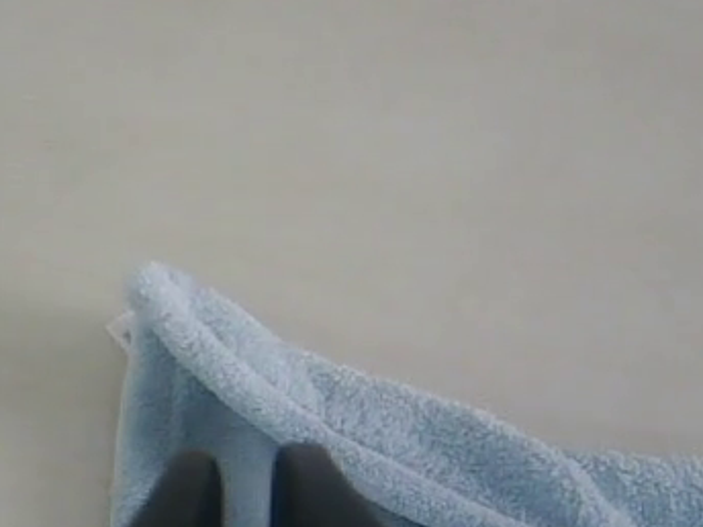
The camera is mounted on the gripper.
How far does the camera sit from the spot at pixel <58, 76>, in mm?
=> 427 millimeters.
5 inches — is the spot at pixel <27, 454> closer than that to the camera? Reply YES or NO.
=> NO.
